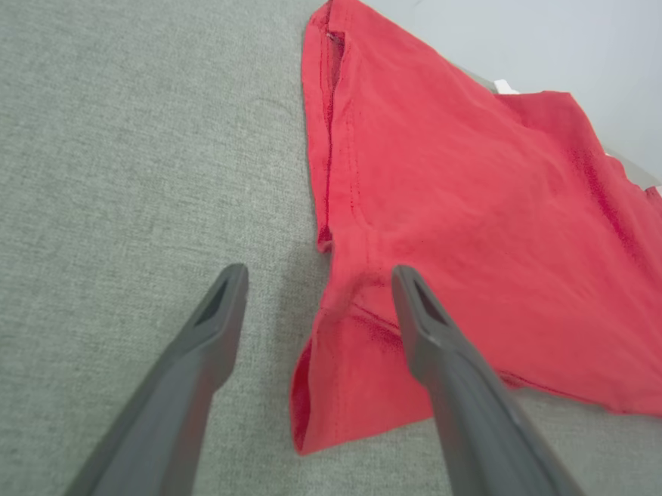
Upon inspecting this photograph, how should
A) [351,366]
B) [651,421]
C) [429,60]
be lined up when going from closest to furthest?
1. [351,366]
2. [651,421]
3. [429,60]

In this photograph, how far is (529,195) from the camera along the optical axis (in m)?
0.24

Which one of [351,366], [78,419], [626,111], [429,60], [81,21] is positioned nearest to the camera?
[78,419]

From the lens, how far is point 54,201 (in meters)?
0.12

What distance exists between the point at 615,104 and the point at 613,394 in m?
0.72

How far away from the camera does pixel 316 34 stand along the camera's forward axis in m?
0.25

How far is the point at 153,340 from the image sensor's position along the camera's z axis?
115 mm

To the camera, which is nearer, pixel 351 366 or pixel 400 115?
pixel 351 366

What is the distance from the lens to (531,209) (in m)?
0.24

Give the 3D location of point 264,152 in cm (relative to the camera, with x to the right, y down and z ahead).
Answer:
(-3.1, -4.5, 17.2)

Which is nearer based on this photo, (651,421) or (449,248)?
(449,248)

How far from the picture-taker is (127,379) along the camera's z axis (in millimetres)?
107

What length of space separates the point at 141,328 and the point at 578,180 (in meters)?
0.34

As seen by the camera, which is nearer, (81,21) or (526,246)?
(81,21)

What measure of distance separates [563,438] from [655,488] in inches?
3.14

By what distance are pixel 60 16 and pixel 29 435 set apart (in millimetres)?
182

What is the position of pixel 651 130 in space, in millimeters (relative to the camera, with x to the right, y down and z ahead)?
(638, -235, 749)

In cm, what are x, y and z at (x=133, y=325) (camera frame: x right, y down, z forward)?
(-6.5, 2.5, 11.4)

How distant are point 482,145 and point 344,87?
0.10 meters

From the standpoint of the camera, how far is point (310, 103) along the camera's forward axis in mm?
204

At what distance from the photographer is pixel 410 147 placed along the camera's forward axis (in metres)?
0.22

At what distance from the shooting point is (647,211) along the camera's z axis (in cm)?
33.8

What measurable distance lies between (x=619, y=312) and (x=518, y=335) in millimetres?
109
